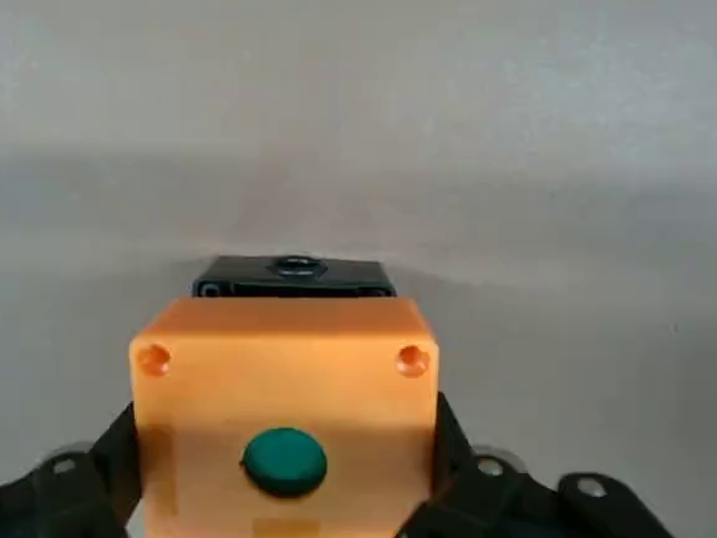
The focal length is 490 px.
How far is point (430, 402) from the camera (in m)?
0.12
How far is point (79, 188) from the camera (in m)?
0.19
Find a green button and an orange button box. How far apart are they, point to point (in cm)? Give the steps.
Green button: at (286, 461), depth: about 12.0 cm
Orange button box: at (281, 376), depth: about 11.6 cm
Offset across the image: about 2.2 cm
Depth offset = 12.0 - 11.6 = 0.4 cm
Straight-line distance = sqrt(offset across the image^2 + depth offset^2) = sqrt(2.2^2 + 0.4^2) = 2.2 cm
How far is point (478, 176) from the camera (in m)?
0.19
